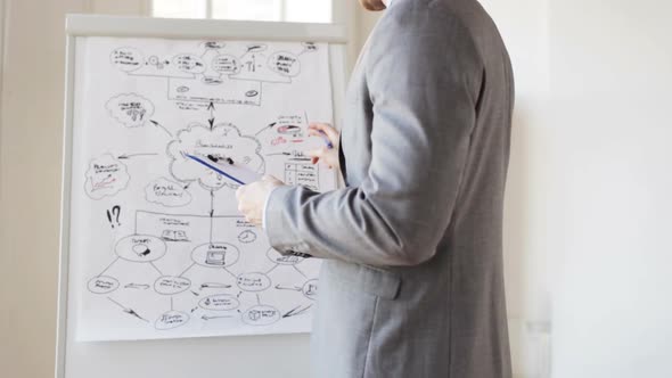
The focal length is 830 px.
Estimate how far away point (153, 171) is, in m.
1.92
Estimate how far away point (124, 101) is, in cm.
193.4
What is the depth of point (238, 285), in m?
1.94
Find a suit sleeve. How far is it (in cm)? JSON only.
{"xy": [400, 156], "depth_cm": 130.0}
